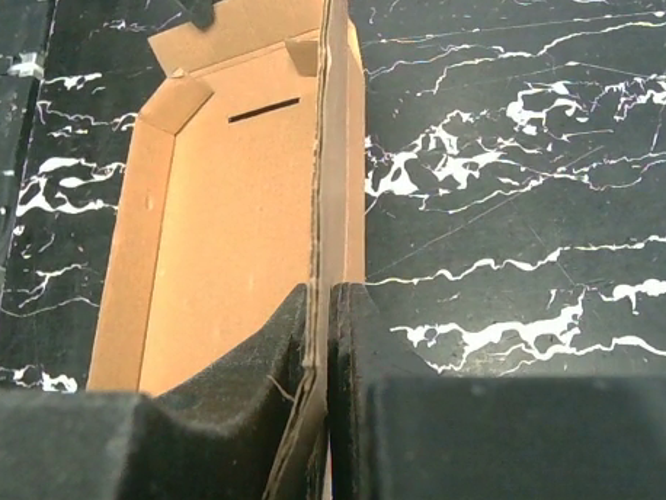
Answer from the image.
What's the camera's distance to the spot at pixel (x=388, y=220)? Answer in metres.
0.322 m

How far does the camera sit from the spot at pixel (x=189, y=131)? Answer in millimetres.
354 mm

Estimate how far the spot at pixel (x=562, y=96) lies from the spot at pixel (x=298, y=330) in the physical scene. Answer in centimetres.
28.3 cm

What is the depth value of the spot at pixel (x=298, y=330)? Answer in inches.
4.3 in

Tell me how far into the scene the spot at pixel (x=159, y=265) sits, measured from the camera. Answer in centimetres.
31.9 cm

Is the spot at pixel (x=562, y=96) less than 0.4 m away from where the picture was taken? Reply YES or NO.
YES

